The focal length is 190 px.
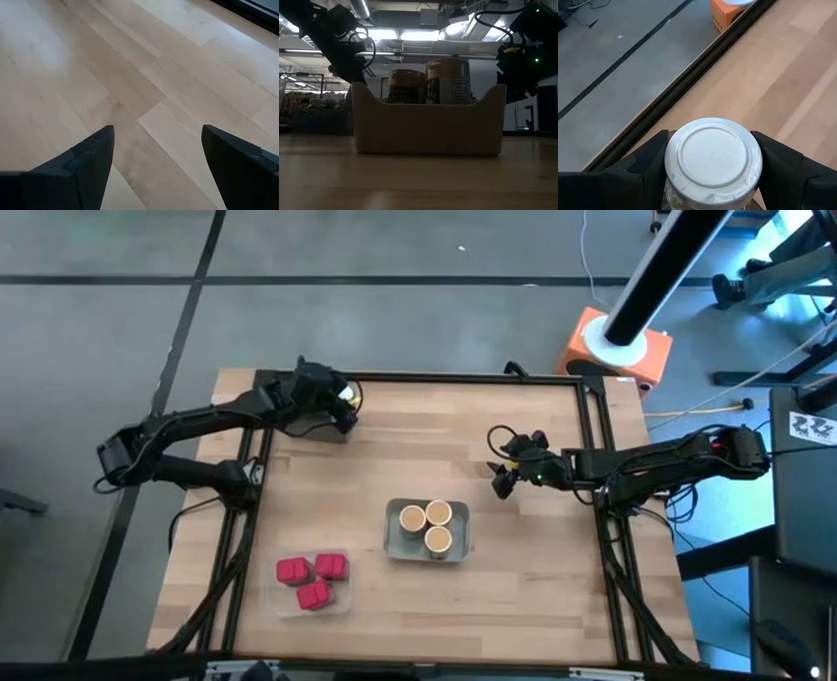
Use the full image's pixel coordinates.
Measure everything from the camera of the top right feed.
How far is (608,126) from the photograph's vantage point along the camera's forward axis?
4.537 ft

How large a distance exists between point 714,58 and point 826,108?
0.598 feet

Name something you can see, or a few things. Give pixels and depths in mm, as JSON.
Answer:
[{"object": "white-capped jar", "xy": [714, 157], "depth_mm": 87}]

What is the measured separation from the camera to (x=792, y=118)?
0.26 meters

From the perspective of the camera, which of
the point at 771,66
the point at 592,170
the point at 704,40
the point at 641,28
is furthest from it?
the point at 641,28

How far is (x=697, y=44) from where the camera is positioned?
1632mm

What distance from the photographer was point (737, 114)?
0.920ft

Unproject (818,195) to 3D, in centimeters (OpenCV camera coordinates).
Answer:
(3.5, 2.6, 5.5)

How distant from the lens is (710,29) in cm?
169.0

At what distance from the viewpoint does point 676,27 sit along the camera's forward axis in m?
1.80

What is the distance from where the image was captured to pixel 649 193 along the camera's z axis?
7.0 cm

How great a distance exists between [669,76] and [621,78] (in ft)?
1.45

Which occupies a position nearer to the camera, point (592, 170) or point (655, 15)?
point (592, 170)

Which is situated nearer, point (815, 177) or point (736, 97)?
point (815, 177)

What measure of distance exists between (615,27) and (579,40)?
1.430ft

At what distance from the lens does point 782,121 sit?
0.862ft

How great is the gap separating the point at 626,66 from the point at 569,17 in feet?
4.57

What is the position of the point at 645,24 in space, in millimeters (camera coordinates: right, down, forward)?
(-548, -835, 1925)
